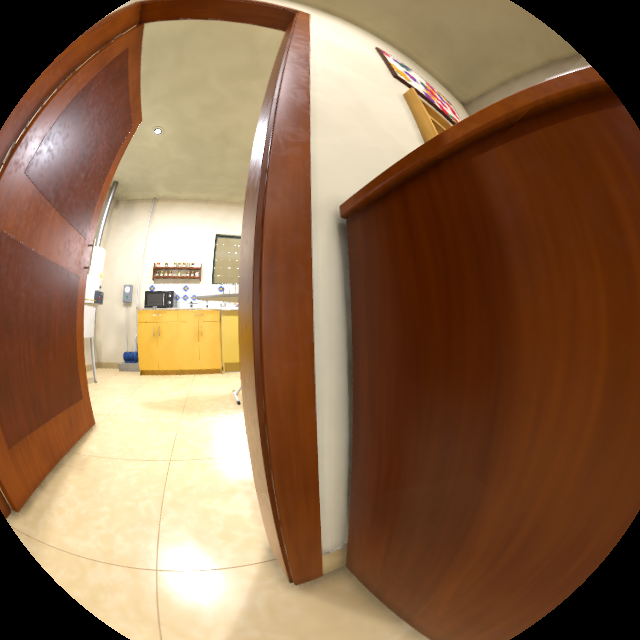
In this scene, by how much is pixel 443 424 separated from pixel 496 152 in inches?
10.32

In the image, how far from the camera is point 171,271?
3007 millimetres

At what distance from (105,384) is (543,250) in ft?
10.01

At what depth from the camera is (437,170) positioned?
0.577 ft

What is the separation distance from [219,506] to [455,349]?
811mm

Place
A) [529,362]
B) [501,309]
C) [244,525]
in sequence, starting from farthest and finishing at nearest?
[244,525] → [501,309] → [529,362]

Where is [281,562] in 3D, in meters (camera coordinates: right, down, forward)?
(-0.083, 0.523, 0.273)

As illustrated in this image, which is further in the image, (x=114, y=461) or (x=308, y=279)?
(x=114, y=461)

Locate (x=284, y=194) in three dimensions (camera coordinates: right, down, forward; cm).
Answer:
(-5.1, -17.9, 28.4)

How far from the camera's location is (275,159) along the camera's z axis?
278 mm

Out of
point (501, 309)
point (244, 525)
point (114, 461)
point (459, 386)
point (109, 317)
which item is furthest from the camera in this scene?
point (109, 317)

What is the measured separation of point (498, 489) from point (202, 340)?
3121 millimetres

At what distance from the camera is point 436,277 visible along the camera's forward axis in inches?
7.70

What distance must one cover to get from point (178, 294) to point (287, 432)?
11.805ft

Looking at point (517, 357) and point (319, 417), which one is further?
point (319, 417)

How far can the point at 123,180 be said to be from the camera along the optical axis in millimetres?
2042

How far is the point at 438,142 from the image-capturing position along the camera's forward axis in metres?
0.15

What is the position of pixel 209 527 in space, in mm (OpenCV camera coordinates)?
(-324, 609, 398)

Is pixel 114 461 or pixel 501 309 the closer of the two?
pixel 501 309

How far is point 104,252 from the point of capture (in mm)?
2017

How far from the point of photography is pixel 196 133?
68.25 inches

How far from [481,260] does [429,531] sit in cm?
30.7

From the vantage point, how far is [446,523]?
146 mm
